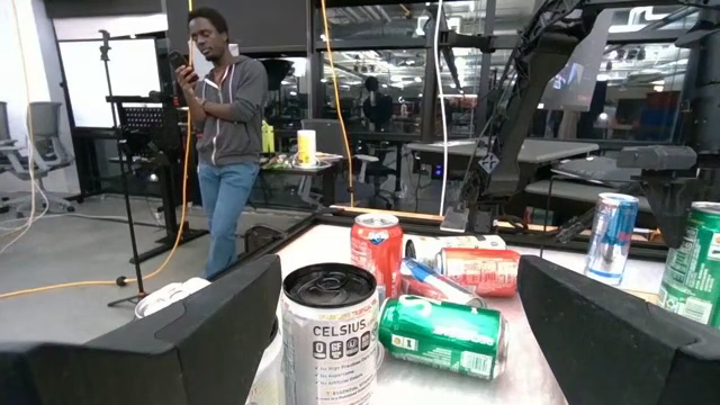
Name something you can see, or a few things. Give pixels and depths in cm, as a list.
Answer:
- person [225, 124]: 181.8 cm

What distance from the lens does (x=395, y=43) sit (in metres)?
3.42

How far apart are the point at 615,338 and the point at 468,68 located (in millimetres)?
3225

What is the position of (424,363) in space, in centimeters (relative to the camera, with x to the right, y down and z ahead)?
(6.2, 15.9, 36.4)

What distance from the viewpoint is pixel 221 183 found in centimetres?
186.3

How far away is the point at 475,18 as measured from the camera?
3.21 m

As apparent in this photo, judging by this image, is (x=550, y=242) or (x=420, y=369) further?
(x=550, y=242)

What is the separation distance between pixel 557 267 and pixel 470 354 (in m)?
0.28

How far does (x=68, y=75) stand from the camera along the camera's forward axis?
12.425 ft

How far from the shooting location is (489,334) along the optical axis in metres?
0.34

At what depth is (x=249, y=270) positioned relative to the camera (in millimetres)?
93

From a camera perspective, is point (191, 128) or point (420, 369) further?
point (191, 128)

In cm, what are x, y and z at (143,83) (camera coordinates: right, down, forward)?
(-214.5, -119.1, 351.8)

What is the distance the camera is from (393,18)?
3370mm

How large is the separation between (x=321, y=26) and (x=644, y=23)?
264.3cm

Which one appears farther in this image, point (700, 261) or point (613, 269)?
point (613, 269)

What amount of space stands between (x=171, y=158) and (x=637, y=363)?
107.53 inches

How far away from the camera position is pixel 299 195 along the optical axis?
11.093 ft
